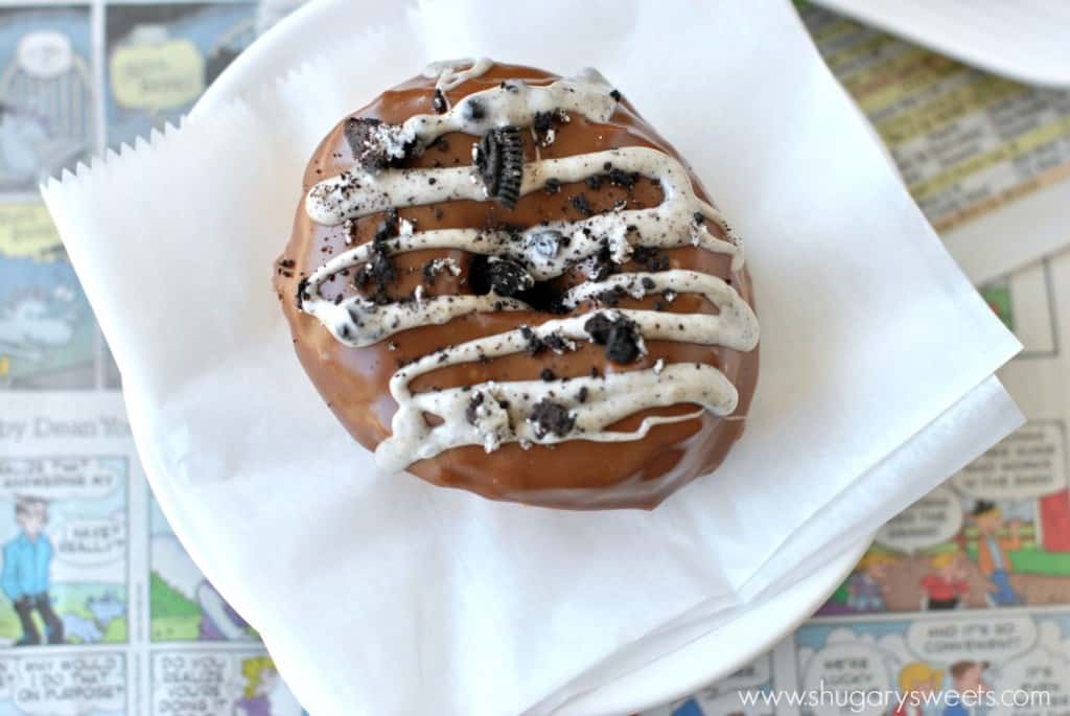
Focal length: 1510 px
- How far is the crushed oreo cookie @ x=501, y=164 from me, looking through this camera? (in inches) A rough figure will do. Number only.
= 11
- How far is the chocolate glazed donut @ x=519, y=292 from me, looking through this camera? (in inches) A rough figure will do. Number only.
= 11
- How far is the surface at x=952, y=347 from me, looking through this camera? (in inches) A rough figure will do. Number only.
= 12
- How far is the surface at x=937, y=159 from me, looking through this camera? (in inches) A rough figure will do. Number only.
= 14
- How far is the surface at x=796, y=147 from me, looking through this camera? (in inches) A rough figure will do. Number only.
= 12
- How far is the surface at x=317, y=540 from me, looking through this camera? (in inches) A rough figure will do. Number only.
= 11
